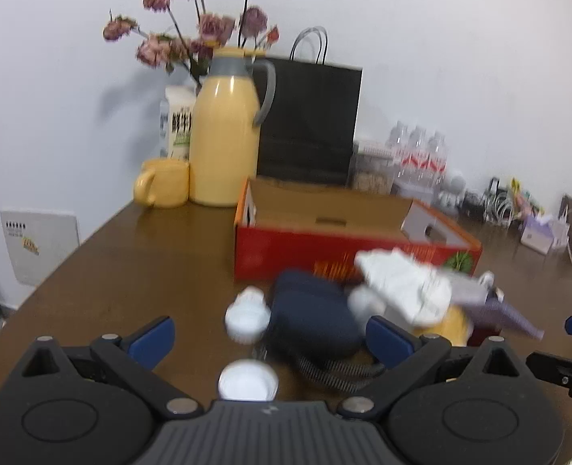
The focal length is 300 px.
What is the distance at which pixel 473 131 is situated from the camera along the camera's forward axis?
30.82 inches

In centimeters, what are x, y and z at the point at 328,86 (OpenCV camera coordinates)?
(10.0, -33.7, 63.1)

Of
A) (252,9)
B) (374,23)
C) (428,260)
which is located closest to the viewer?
(428,260)

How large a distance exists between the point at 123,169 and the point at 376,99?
2.470 ft

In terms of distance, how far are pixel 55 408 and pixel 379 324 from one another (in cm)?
12.4

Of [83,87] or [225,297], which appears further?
[83,87]

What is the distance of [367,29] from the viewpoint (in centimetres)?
66.7

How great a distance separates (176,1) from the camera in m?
0.60

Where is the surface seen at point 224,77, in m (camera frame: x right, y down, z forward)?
(-0.111, -0.290, 0.499)

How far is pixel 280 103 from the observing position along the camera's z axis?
2.129 feet

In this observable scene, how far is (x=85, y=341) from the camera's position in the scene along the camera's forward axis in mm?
209

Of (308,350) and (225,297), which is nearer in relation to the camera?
(308,350)

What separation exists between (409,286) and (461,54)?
86.2 cm

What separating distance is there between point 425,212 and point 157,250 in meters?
0.45

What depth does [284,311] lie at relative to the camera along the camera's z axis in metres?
0.21

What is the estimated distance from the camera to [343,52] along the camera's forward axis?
694mm

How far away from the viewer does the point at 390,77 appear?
2.371 ft

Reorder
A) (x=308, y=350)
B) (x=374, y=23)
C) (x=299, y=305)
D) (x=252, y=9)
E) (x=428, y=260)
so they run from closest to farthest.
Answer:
(x=308, y=350) < (x=299, y=305) < (x=428, y=260) < (x=252, y=9) < (x=374, y=23)

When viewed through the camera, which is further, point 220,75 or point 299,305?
point 220,75

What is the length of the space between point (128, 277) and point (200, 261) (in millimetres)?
96

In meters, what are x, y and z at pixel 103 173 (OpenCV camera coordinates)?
(-0.551, -0.184, 0.779)

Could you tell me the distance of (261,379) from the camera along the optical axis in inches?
7.63

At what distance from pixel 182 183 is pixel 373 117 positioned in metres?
0.54
